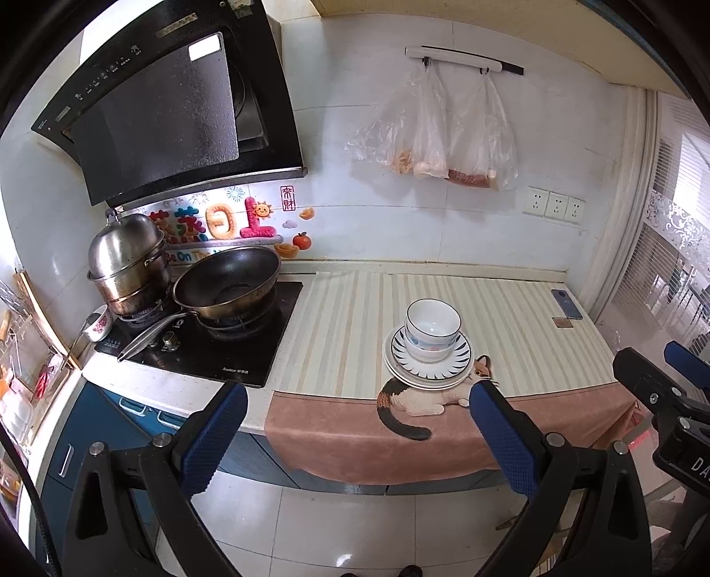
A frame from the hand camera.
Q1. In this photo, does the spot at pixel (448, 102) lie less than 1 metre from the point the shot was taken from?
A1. Yes.

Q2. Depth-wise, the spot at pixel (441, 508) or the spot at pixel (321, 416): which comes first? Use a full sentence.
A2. Of the spot at pixel (321, 416) and the spot at pixel (441, 508), the one nearer the lens is the spot at pixel (321, 416).

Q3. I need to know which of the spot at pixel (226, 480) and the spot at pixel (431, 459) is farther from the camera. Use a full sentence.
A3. Between the spot at pixel (226, 480) and the spot at pixel (431, 459), the object deeper in the scene is the spot at pixel (226, 480).

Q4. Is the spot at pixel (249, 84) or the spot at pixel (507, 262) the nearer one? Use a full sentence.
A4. Of the spot at pixel (249, 84) and the spot at pixel (507, 262), the shallower in depth is the spot at pixel (249, 84).

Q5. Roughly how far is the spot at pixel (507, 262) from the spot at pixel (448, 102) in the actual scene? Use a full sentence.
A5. In the real scene, the spot at pixel (507, 262) and the spot at pixel (448, 102) are separated by 0.582 metres, point to point.

